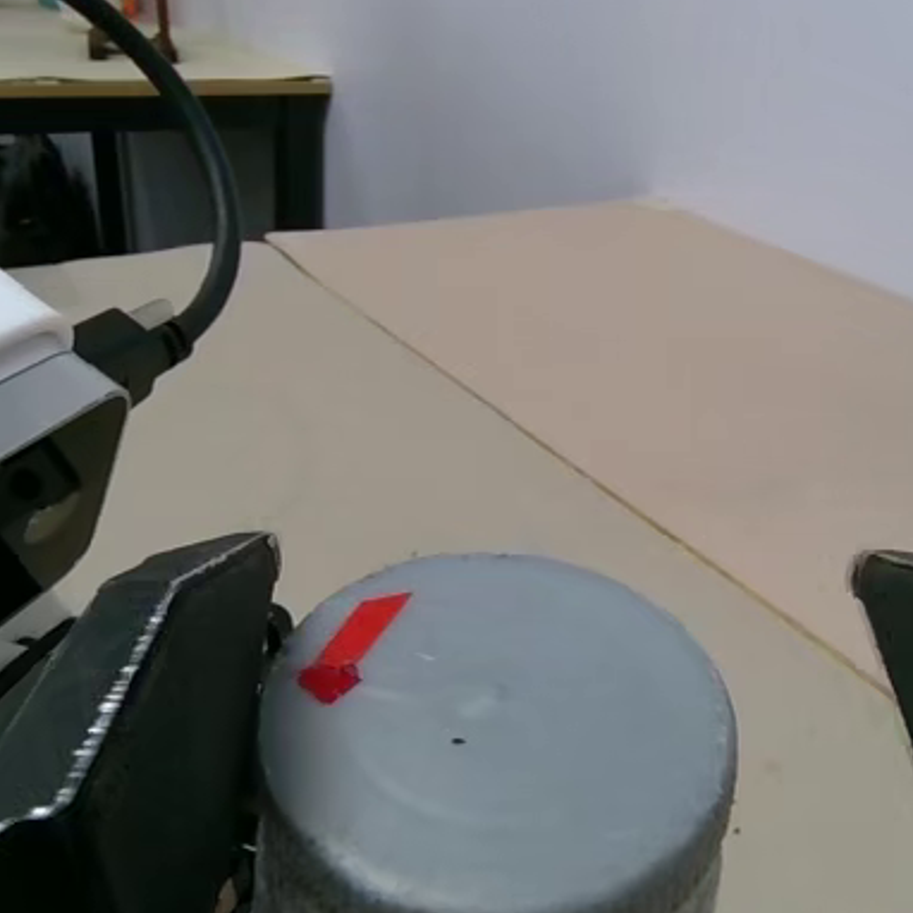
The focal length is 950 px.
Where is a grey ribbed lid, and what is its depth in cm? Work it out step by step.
Pixel: (486, 742)
Edges: (258, 737), (729, 816)
Apparent size = sqrt((729 - 258)**2 + (816 - 737)**2) = 478 px
Actual size ~ 4.3 cm
Distance = focal length * actual size / apparent size = 950 * 4.3 / 478 = 8.5 cm
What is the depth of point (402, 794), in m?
0.081
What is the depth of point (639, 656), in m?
0.095
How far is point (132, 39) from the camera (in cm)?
18.8
